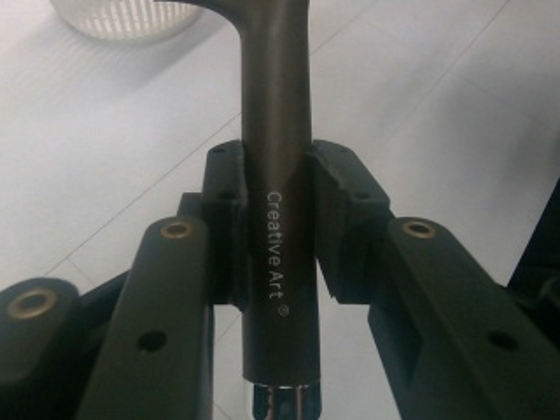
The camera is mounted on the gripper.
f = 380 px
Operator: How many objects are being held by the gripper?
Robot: One object.
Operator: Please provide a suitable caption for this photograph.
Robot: A black robotic gripper grasps a dark handle above a pale surface.
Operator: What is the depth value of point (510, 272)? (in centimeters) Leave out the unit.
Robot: 23.8
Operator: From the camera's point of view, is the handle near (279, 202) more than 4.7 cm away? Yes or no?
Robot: yes
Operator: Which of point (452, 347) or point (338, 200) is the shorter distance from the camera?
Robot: point (452, 347)
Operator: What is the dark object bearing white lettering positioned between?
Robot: It is positioned between the two jaws of the gripper.
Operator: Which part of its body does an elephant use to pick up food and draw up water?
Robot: An elephant uses its trunk to pick up food and draw up water.
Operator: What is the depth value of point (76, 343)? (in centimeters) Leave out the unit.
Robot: 5.9
